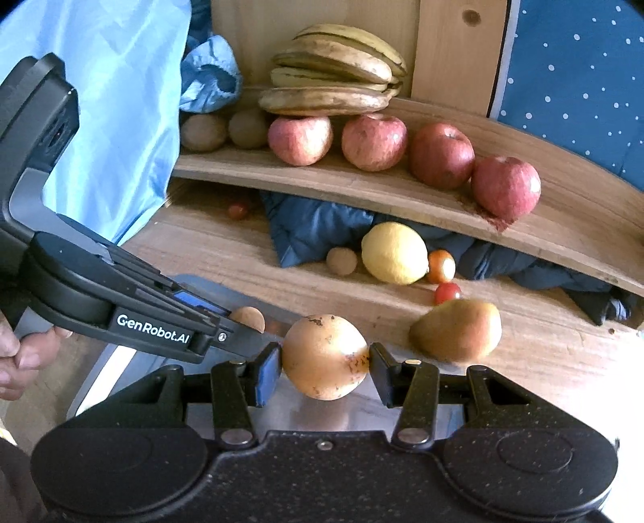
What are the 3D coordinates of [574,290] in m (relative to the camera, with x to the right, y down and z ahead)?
(0.292, 0.015, 0.265)

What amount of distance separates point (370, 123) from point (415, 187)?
7.8cm

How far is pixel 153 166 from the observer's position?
0.944 feet

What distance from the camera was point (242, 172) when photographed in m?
0.30

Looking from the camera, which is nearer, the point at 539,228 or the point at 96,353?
the point at 96,353

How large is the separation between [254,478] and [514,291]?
0.32m

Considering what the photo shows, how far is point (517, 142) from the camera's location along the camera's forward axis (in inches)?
10.19

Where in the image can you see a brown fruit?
(248,318)

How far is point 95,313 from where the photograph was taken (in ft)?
0.29

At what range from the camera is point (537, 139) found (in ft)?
0.81

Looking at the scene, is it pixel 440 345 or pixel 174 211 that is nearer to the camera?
pixel 440 345

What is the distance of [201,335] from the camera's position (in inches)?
5.45

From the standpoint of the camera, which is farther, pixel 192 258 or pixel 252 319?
pixel 192 258

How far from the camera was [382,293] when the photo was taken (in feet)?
0.92

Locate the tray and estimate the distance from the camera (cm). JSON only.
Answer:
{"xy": [105, 370], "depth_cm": 19.9}

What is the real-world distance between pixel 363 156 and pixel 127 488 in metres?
0.29

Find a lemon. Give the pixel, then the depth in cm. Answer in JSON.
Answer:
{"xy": [393, 254], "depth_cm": 25.2}

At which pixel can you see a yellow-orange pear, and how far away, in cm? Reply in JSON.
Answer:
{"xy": [325, 356], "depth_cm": 13.0}

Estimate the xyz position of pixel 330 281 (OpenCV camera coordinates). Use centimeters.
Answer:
(0.4, 0.4, 28.7)

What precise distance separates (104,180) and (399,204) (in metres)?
0.32

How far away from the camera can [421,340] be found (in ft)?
0.75
